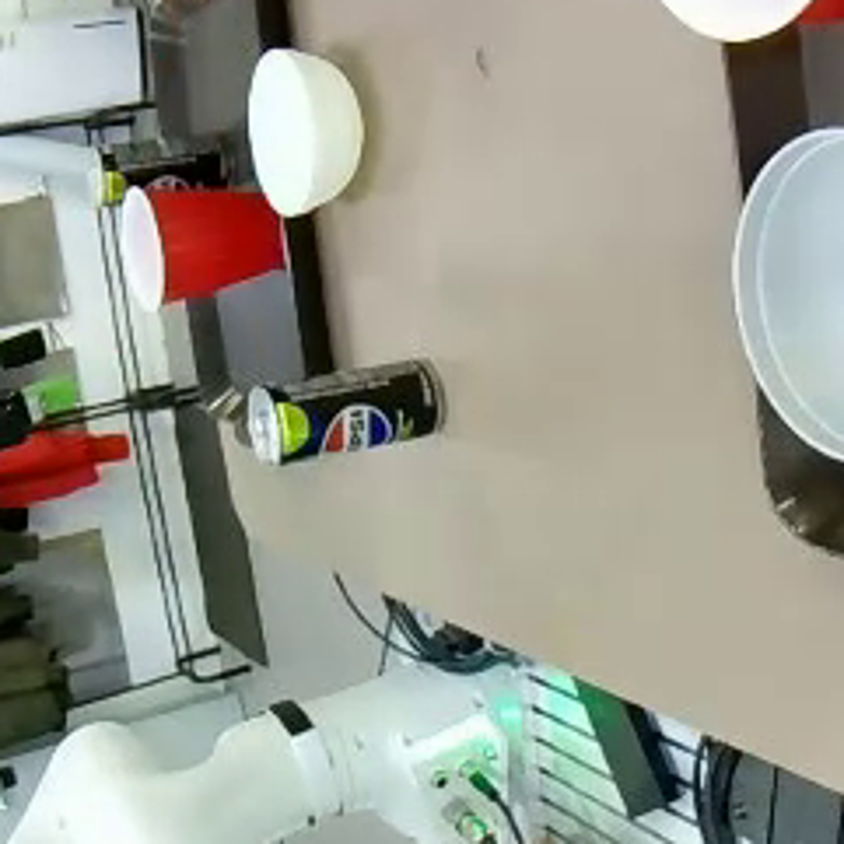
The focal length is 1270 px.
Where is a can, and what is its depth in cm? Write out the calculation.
Position in the image: (334, 414)
Opposite edges: (246, 430), (439, 396)
Span in the image = sqrt((439 - 246)^2 + (430 - 396)^2) = 196 px
Real span ≈ 12.6 cm
Depth = focal length * real span / span in the image = 1270 * 12.6 / 196 = 81.6 cm
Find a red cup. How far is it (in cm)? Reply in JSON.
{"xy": [194, 246], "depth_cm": 90.4}
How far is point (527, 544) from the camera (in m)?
0.757
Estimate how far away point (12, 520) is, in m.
3.984
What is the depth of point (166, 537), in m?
4.271
